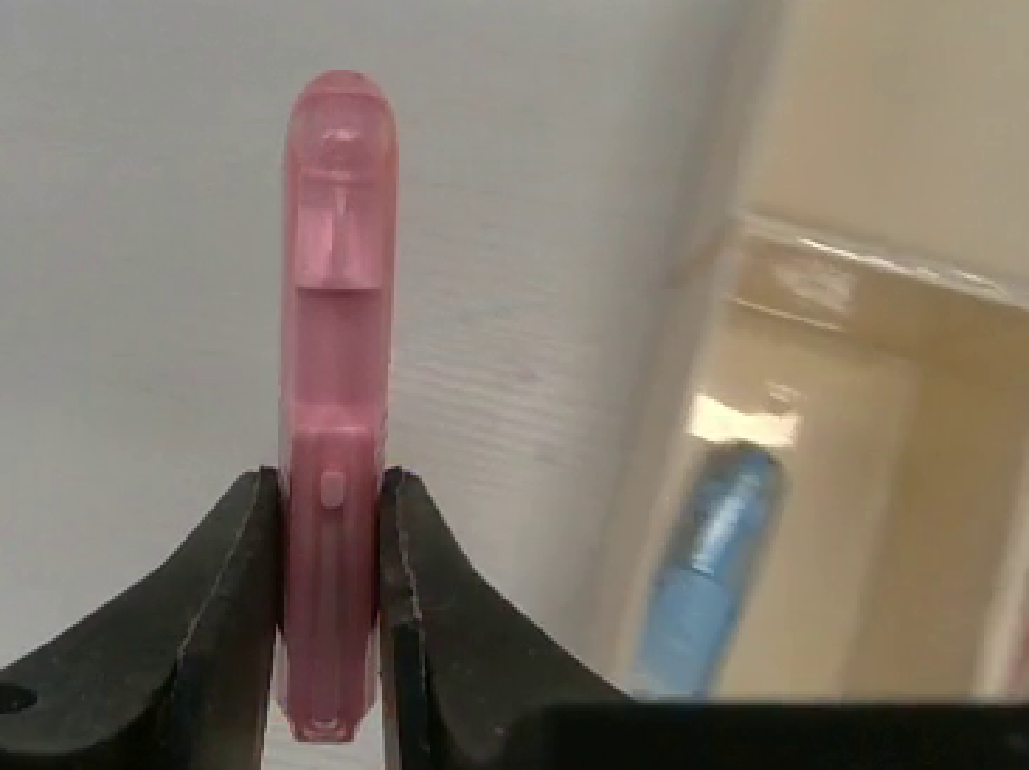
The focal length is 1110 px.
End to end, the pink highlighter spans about 8.0 cm.
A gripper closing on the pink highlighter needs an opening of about 1.2 cm.
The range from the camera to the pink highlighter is 11.5 cm.
